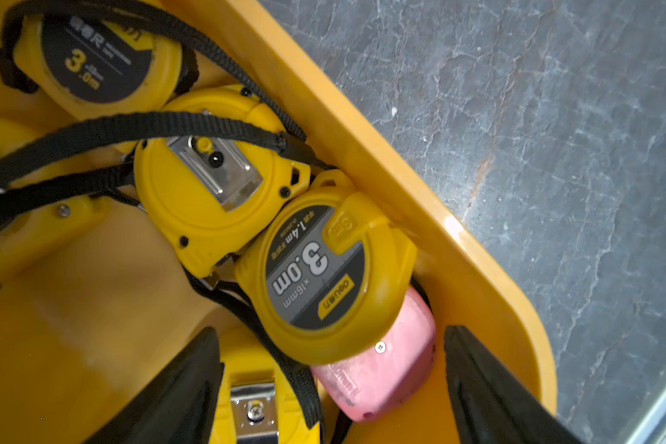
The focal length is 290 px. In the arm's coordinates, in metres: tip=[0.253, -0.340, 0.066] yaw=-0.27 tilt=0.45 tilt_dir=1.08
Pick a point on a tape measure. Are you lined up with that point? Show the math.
Tape measure: pixel (323, 273)
Where the gripper would land: (329, 346)
Gap right in the picture ≈ -0.001 m
Gap up in the picture ≈ 0.022 m
Picture right, in the arm's axes = (cos(yaw), sin(yaw)) = (cos(-0.27), sin(-0.27)) = (0.964, -0.267)
Picture up, in the arm's axes = (-sin(yaw), cos(yaw)) = (0.267, 0.964)
Move = gap right · picture right + gap up · picture up = -0.001 · (0.964, -0.267) + 0.022 · (0.267, 0.964) = (0.005, 0.021) m
Goal = tip + move = (0.253, -0.340) + (0.005, 0.021) = (0.258, -0.319) m
Distance to move = √(0.005² + 0.021²) = 0.022 m
Lined up (within 0.02 m)? 0.022 ≥ 0.02, so no
